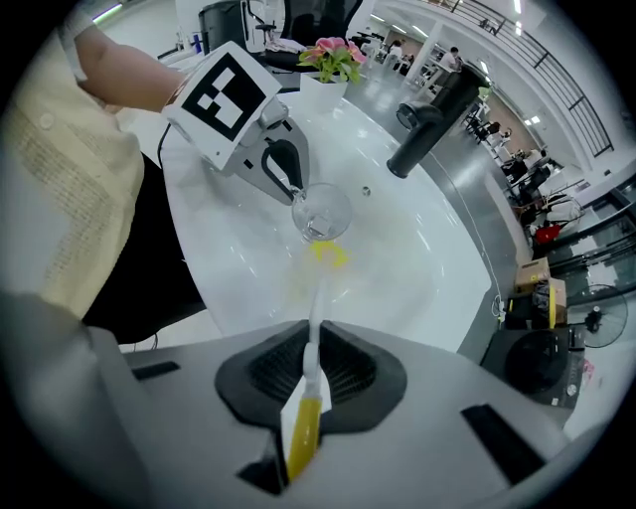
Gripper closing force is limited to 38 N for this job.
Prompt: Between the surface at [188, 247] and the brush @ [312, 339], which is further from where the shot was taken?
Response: The surface at [188, 247].

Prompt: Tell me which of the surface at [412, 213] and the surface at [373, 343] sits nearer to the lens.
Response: The surface at [373, 343].

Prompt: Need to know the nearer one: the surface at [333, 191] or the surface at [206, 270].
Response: The surface at [206, 270].

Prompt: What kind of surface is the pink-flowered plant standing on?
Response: a glossy white table

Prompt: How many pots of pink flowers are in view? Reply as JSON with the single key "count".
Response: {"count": 1}

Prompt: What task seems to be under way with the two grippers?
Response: handling a clear glass and a yellow-handled tool

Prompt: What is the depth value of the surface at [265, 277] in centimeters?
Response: 16.5 cm.

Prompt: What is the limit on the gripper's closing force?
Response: 38 N

